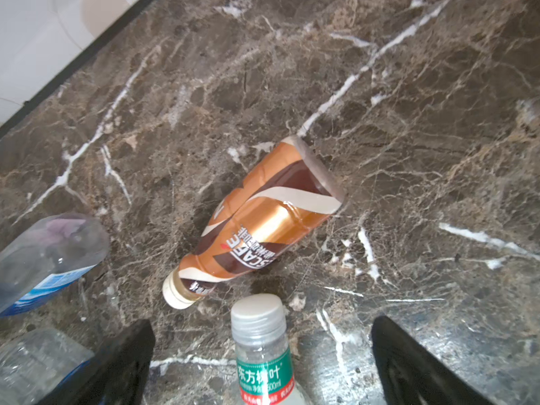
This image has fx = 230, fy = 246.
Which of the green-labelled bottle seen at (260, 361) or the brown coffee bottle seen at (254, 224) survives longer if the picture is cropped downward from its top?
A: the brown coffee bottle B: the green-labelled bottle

B

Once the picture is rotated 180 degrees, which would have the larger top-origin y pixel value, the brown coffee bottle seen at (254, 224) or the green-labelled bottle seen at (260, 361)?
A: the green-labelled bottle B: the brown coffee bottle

B

